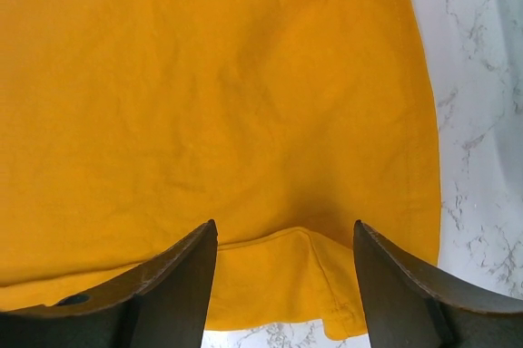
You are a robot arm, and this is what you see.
the yellow cloth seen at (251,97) less than 23cm from the end effector fingertips
Yes or no?

yes

